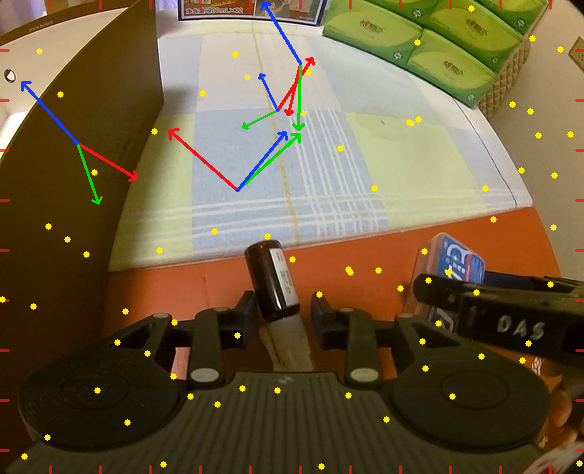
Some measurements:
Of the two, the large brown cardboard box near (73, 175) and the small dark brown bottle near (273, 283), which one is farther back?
The small dark brown bottle.
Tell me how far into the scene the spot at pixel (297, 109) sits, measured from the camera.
24.6 cm.
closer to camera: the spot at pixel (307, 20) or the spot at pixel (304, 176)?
The spot at pixel (304, 176).
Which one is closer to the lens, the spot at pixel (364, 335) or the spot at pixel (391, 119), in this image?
The spot at pixel (364, 335).
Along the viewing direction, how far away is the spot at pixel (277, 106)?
24.3 cm.
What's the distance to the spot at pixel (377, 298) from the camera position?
18.2 cm.
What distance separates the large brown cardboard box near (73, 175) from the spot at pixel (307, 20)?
40.6 cm.
